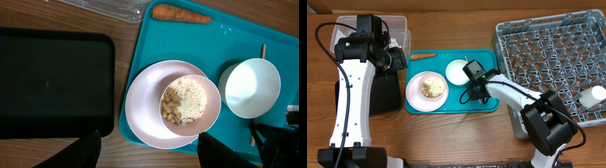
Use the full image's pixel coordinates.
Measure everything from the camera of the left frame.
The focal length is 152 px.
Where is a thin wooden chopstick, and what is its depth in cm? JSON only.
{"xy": [264, 50], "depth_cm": 33.3}
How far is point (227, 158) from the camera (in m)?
0.062
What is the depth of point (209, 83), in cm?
28.0
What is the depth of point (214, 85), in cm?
27.5
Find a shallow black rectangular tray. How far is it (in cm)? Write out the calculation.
Position in the image: (51, 84)
Edges: (57, 31), (57, 137)
Apparent size = 137 - 31 = 106 px
Physical size ~ 20.0 cm
Distance from the camera = focal length * physical size / apparent size = 152 * 20.0 / 106 = 28.7 cm
